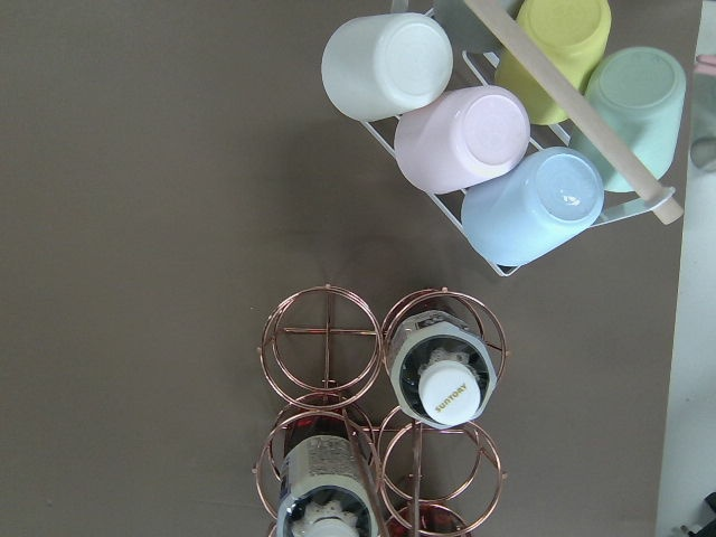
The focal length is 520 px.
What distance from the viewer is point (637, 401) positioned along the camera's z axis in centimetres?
50.5

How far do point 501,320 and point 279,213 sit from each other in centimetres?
23.8

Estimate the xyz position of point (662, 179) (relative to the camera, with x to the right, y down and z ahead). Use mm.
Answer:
(288, -87, 492)

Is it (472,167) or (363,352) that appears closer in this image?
(472,167)

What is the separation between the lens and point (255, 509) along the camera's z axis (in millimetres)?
514

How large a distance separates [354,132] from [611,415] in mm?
370

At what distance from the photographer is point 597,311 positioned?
19.71 inches

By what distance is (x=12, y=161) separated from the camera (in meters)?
0.500

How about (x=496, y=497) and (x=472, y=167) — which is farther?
(x=496, y=497)

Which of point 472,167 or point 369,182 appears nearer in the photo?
point 472,167

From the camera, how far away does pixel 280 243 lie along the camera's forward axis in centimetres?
50.1

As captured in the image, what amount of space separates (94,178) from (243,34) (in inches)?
7.79

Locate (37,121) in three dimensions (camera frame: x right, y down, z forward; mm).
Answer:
(-308, -144, 497)

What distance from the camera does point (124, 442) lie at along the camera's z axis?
1.681 ft

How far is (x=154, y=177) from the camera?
0.499 meters

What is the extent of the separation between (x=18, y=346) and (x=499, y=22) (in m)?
0.513

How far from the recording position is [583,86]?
13.44 inches

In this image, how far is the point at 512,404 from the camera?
19.94 inches

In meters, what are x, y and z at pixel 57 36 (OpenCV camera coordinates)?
(-0.287, -0.224, 0.493)

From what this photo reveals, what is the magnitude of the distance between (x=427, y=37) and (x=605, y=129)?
0.391 feet

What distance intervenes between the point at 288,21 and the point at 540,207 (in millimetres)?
317
